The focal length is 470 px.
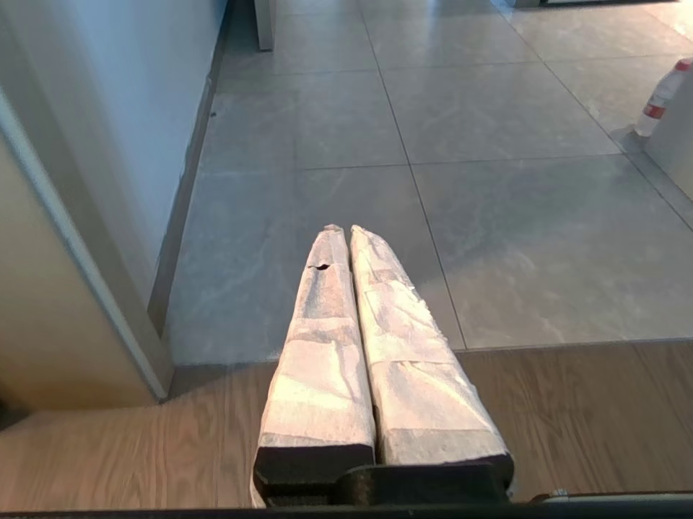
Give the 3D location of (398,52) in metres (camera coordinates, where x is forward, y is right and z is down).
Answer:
(1.844, 0.195, -0.804)

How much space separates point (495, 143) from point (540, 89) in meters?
0.400

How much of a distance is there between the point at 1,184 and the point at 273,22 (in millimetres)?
1655

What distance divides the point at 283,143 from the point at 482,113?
0.644 m

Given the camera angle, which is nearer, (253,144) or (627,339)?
(627,339)

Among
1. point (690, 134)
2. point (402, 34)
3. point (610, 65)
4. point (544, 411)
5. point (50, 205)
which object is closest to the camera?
point (50, 205)

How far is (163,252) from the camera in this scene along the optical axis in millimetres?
961

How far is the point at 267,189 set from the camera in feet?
4.019

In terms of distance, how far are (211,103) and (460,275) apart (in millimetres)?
1039

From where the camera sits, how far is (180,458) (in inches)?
28.76

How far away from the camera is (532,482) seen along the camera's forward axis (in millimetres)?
736

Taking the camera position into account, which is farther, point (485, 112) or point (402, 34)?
point (402, 34)

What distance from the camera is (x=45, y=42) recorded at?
1.822 feet

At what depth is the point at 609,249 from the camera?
43.47 inches

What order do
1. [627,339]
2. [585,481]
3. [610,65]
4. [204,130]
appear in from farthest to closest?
[610,65], [204,130], [627,339], [585,481]

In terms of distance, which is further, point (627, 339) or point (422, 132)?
point (422, 132)

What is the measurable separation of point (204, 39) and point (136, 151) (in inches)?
33.53

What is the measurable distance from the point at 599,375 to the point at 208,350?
721 mm

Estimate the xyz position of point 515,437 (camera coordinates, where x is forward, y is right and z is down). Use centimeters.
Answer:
(78.5, 27.5, 29.4)

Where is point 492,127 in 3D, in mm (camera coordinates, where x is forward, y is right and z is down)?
(1465, 440, -402)

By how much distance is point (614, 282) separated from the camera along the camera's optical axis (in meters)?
1.035

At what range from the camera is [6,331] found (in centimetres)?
61.0

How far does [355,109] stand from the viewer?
153.7cm
